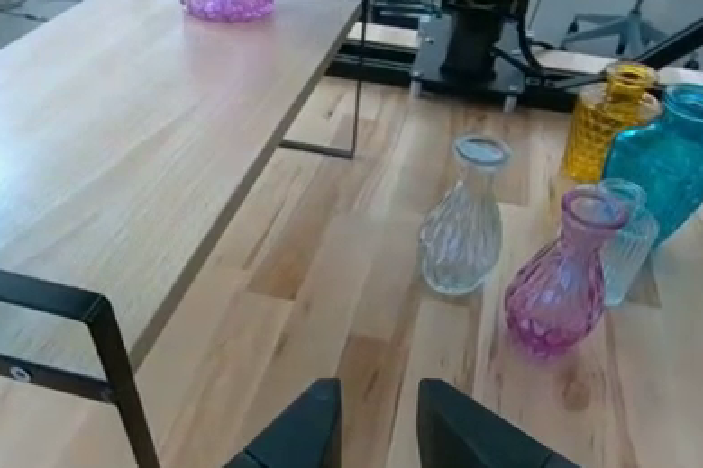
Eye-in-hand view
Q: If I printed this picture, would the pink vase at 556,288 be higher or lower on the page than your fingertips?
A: The pink vase at 556,288 is higher in the picture.
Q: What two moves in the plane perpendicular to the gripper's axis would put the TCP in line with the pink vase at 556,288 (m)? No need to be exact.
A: It's 0.13m to the right and 0.06m down.
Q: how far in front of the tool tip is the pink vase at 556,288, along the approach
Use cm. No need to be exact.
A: Around 25cm to go.
